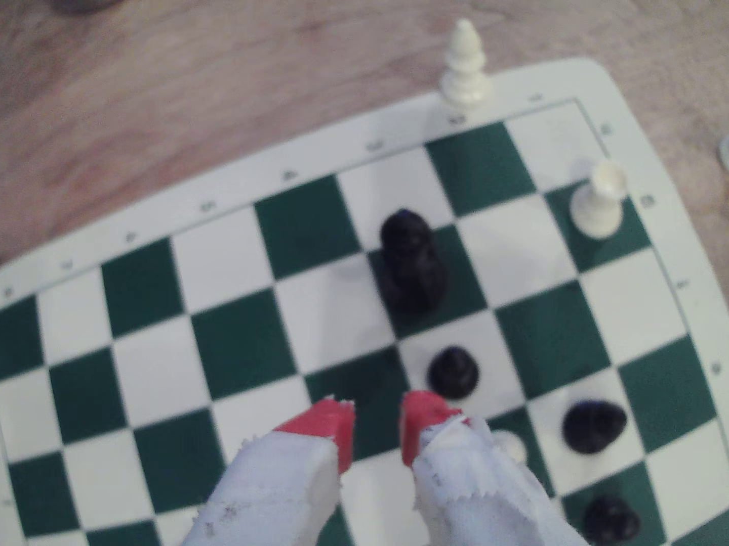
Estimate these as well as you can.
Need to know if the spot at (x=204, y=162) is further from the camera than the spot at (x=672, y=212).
yes
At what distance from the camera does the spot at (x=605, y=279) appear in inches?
8.9 inches
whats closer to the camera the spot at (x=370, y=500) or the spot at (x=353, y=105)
the spot at (x=370, y=500)
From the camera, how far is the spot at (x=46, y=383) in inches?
9.5 inches
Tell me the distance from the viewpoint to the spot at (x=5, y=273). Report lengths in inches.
10.3 inches
